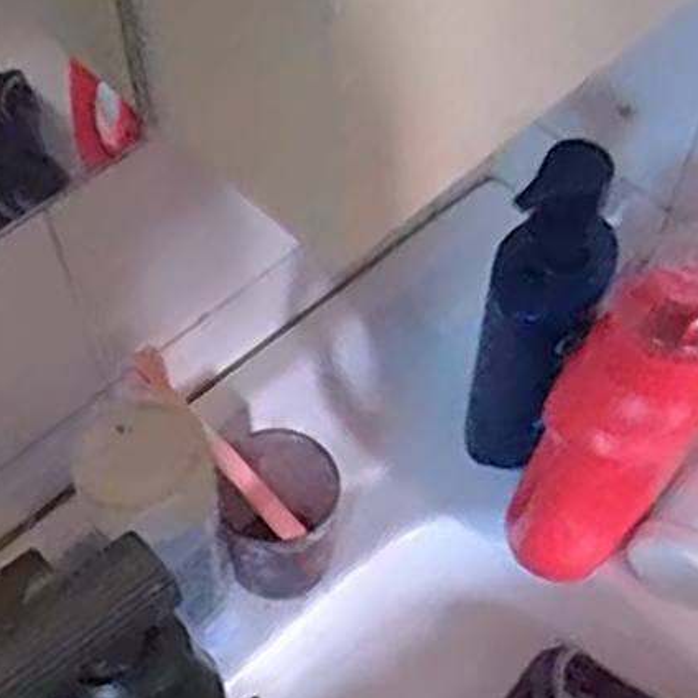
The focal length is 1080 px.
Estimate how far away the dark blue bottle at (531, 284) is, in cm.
57.1
